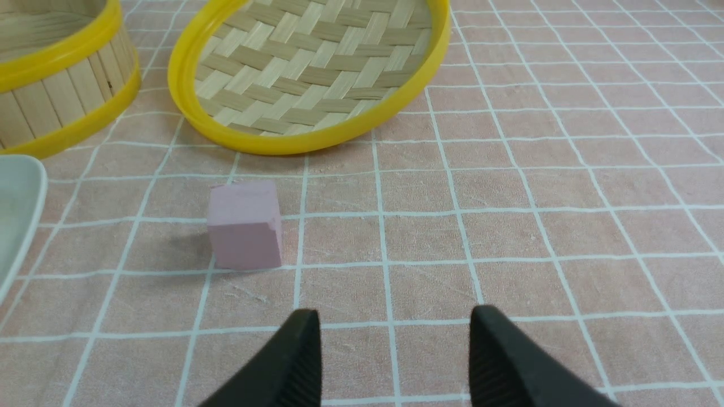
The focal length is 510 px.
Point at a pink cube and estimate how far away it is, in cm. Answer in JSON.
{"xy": [245, 218], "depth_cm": 26.3}
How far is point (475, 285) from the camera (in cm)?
27.6
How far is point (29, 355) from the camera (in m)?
0.24
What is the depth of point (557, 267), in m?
0.29
